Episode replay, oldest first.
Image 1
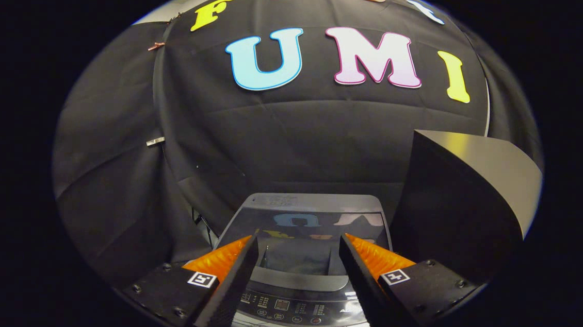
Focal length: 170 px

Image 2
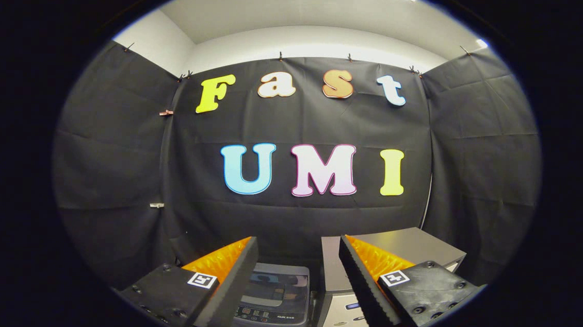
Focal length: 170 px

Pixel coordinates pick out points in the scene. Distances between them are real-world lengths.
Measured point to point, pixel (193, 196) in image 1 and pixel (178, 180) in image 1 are 14.7 cm apart.
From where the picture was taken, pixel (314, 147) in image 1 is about 64.1 cm away.
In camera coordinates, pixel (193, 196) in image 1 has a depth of 88.4 cm.
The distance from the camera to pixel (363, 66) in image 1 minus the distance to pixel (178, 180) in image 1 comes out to -35.5 cm.
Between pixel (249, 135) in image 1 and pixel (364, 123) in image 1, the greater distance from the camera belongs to pixel (249, 135) in image 1.
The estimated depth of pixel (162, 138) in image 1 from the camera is 71.8 cm.
